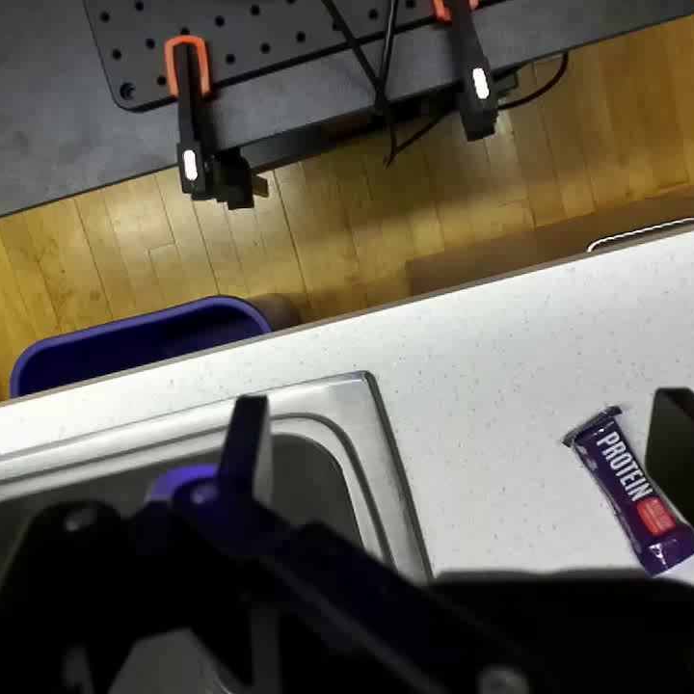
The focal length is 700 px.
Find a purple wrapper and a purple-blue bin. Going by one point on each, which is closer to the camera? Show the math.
Purple wrapper: at (665, 543), depth ≈ 55.5 cm
Purple-blue bin: at (211, 321), depth ≈ 96.5 cm
Depths: 55.5 < 96.5
Closer: purple wrapper
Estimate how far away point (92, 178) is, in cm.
52.0
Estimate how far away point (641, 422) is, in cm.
55.3
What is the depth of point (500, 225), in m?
1.373
